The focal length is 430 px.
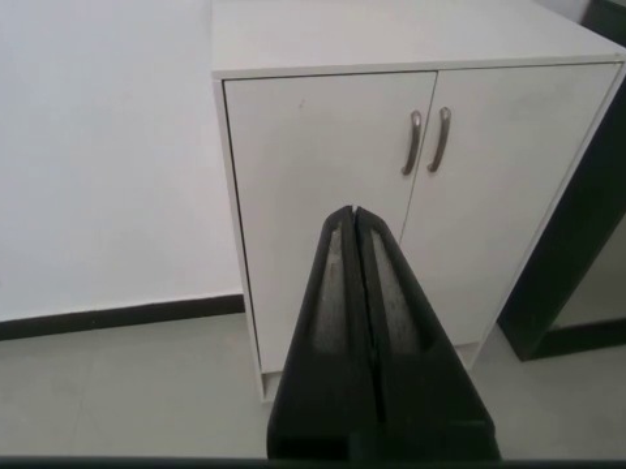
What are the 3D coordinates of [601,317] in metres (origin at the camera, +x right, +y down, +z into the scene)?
(0.722, 0.207, 1.052)

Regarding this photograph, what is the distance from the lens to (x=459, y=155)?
606 mm

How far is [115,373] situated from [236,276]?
38.2 cm

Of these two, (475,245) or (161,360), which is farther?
(161,360)

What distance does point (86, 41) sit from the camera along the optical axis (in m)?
0.702

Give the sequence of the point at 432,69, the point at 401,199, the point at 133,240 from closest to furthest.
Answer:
1. the point at 432,69
2. the point at 401,199
3. the point at 133,240

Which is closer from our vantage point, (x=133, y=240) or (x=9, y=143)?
(x=9, y=143)

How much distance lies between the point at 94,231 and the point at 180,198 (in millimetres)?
210

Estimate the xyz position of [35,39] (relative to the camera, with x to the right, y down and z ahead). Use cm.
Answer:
(-43.8, -30.9, 68.9)

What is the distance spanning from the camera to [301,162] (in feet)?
1.834

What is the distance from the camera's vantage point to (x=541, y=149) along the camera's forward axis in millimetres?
630

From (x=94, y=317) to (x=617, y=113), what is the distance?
1.249 meters

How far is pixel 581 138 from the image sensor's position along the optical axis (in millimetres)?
630

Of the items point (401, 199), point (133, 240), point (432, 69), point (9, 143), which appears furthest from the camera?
point (133, 240)

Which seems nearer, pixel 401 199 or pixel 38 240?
pixel 401 199

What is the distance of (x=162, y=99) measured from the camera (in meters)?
0.782

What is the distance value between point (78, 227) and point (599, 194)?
3.503ft

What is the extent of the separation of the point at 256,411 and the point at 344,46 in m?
0.840

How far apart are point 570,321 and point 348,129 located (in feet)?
2.705

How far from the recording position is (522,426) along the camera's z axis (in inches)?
40.15

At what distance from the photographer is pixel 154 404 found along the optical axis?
102.8cm

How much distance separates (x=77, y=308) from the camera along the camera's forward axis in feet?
3.623

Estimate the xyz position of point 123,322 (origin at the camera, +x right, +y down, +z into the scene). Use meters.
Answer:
(-0.505, 0.235, 1.152)
